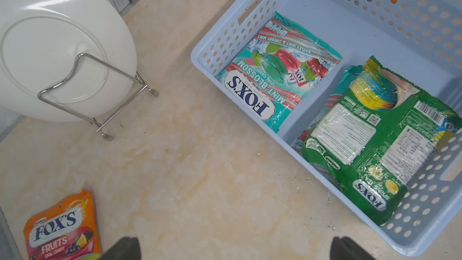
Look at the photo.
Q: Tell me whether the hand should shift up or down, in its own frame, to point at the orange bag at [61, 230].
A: Down.
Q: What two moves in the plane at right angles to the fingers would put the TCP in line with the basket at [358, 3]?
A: Right by 7.8 inches; up by 3.9 inches.
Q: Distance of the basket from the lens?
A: 12.5 inches.
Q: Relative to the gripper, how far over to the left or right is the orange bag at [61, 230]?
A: Left by 10.7 inches.
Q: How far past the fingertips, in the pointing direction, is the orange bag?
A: 6.5 inches.
